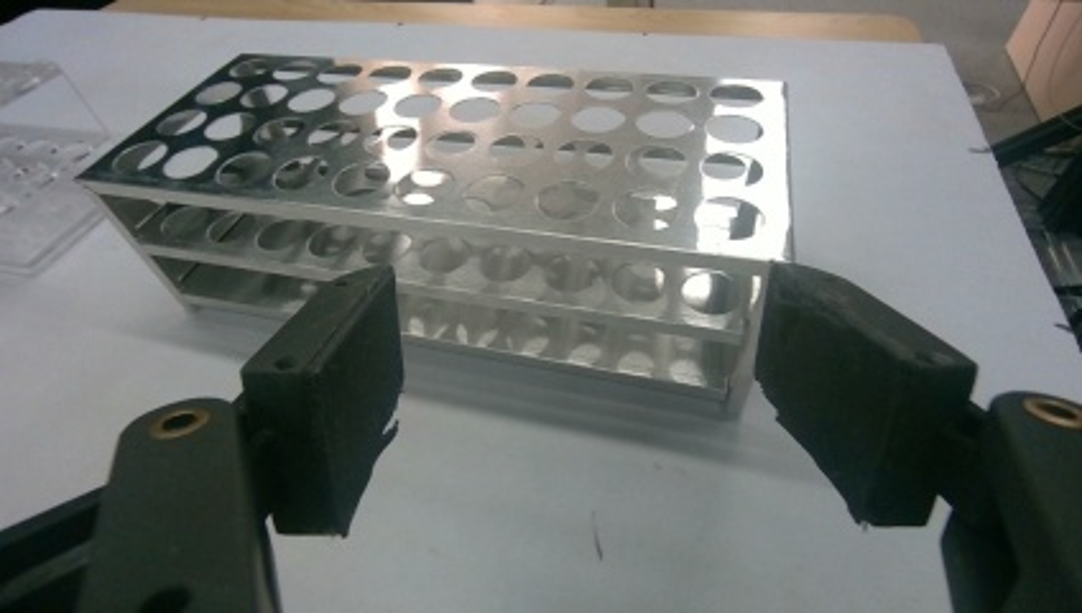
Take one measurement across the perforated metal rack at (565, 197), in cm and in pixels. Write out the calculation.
Real size ≈ 11.6 cm
Edges: (427, 341), (443, 63)
Size in pixels = √((443 − 427)² + (341 − 63)²) = 278 px
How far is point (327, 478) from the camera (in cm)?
7.1
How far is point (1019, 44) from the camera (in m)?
1.611
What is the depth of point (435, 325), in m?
0.214
